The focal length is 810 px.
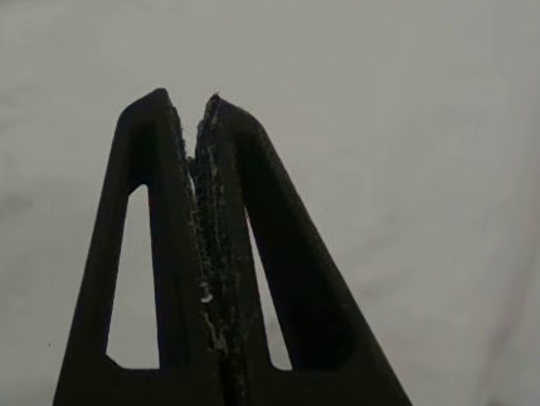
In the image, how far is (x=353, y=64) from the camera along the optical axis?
452mm

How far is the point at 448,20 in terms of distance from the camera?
1.558ft

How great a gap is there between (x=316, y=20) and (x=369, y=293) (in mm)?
151

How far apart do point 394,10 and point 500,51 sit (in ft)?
0.20

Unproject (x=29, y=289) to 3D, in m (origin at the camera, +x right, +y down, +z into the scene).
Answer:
(-0.130, 0.047, 0.431)

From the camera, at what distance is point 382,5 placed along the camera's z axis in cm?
46.8

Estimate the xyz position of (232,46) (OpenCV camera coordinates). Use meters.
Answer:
(-0.022, -0.085, 0.443)

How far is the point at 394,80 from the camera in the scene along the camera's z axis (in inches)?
17.89

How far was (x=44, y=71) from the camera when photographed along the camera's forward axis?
1.397ft

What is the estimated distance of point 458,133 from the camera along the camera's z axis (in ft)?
1.48

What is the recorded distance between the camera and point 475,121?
0.46 m

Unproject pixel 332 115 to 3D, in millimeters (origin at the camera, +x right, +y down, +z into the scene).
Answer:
(31, -47, 442)

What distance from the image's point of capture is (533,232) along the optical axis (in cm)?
44.7

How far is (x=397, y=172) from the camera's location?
439 mm
